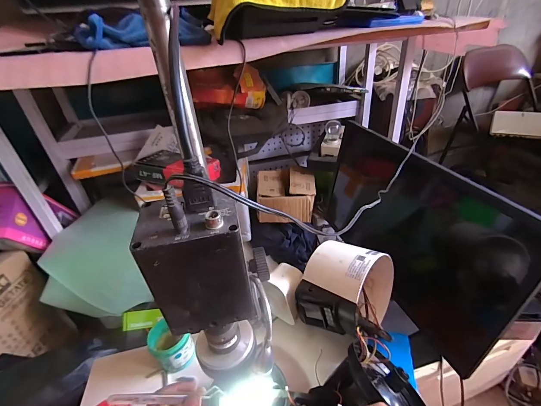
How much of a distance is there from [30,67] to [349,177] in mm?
940

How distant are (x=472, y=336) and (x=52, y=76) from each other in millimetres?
926

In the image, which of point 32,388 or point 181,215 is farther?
point 32,388

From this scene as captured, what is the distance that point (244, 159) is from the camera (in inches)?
40.75

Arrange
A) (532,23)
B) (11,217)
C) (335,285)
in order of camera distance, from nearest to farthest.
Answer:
(335,285), (11,217), (532,23)

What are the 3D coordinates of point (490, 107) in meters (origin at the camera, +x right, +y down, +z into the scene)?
(1.403, -0.606, 1.747)

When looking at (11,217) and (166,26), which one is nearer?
(166,26)

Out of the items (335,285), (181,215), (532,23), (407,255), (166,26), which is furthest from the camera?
(532,23)

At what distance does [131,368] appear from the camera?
1.636ft

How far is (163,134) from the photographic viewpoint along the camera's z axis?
102.8 centimetres

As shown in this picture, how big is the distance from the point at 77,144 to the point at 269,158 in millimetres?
812

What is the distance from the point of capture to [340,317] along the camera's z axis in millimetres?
437

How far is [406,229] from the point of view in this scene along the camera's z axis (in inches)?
46.82

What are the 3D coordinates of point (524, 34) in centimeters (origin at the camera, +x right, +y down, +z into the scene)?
(149.2, -98.5, 159.3)

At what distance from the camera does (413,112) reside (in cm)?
110.9

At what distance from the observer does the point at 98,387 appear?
48.1 centimetres

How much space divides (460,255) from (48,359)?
97.1 cm

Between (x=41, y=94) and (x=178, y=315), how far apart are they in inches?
45.45

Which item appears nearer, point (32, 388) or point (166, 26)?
point (166, 26)

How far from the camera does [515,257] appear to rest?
0.57 m

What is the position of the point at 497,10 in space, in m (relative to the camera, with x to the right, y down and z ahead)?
(1.186, -1.006, 1.425)

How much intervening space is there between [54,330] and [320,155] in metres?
1.07

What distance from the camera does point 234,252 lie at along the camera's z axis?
0.19 meters
